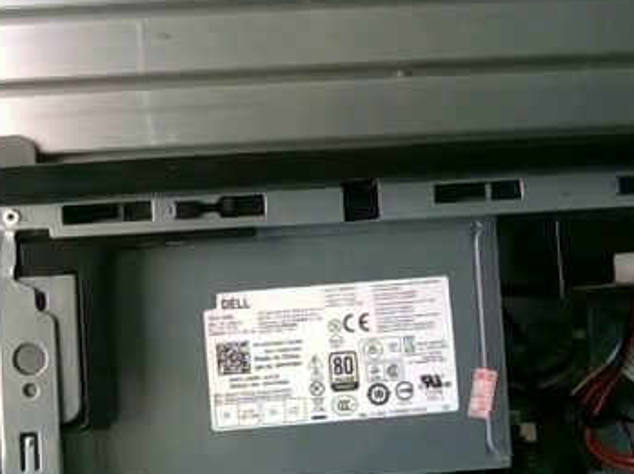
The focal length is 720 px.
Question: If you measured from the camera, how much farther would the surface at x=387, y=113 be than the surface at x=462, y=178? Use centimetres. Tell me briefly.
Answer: 17.1 cm.

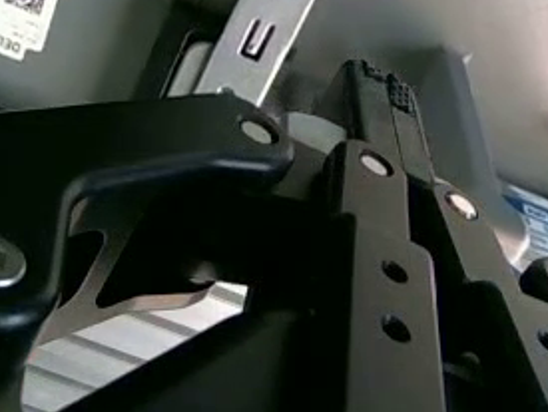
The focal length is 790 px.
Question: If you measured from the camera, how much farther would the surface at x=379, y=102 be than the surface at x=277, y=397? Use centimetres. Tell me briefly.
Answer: 7.0 cm.

